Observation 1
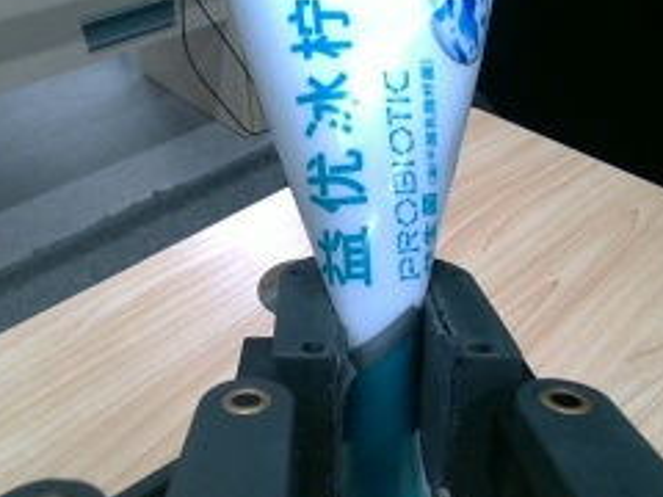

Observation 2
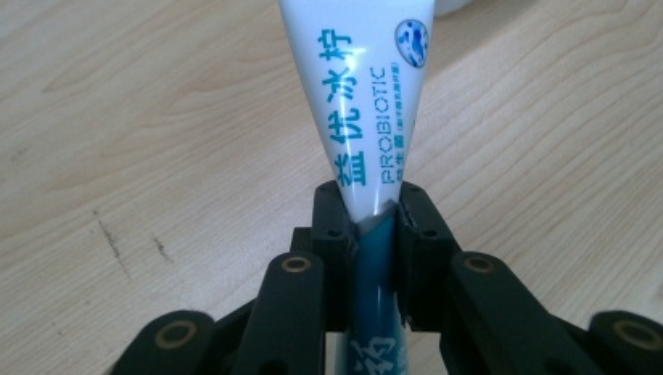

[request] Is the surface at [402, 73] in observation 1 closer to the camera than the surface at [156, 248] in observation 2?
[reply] yes
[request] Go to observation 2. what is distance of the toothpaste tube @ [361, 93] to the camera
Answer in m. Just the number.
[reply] 0.086
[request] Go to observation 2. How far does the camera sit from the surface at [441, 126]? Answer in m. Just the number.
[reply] 0.190
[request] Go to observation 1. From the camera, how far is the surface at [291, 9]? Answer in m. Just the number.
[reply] 0.079
